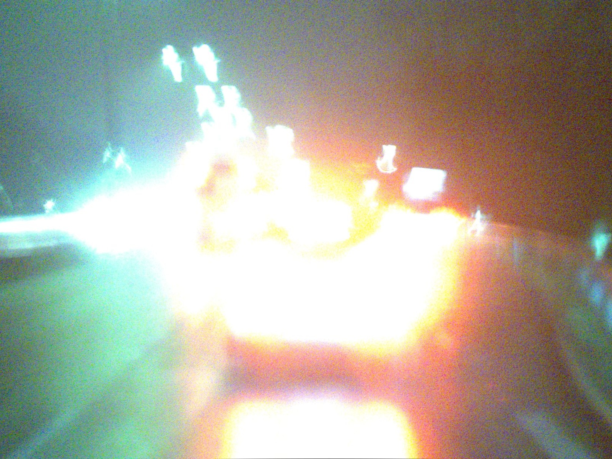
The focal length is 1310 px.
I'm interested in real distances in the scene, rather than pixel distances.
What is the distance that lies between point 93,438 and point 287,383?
2945 mm

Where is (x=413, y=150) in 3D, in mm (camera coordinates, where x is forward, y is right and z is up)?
(74023, 6074, 4406)

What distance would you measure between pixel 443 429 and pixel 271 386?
8.62 feet

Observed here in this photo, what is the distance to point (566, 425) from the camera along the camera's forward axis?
367 inches

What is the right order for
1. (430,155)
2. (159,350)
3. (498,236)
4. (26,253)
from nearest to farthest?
1. (159,350)
2. (26,253)
3. (498,236)
4. (430,155)

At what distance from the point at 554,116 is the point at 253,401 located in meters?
47.5

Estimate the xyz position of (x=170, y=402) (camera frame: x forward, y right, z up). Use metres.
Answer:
(10.25, -1.06, -1.34)

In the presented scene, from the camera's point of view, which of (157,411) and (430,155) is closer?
(157,411)

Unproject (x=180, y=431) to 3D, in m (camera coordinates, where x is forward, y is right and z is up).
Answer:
(9.20, -0.88, -1.40)

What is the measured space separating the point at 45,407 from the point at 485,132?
44389 millimetres

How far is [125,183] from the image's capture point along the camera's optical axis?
46719 millimetres

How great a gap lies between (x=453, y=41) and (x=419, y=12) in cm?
188

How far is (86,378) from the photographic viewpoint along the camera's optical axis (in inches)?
457

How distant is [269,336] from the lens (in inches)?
450

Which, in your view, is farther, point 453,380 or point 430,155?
point 430,155

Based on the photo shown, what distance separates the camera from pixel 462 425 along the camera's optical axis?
916cm

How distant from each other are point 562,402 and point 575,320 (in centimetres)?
731

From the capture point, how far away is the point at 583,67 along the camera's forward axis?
1126 inches

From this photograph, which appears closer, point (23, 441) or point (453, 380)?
point (23, 441)

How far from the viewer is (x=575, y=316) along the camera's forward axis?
17862 millimetres

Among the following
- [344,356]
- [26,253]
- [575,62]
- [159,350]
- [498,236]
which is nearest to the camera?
[344,356]

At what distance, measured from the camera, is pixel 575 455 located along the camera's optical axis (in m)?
8.16

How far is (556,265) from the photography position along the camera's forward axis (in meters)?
30.3
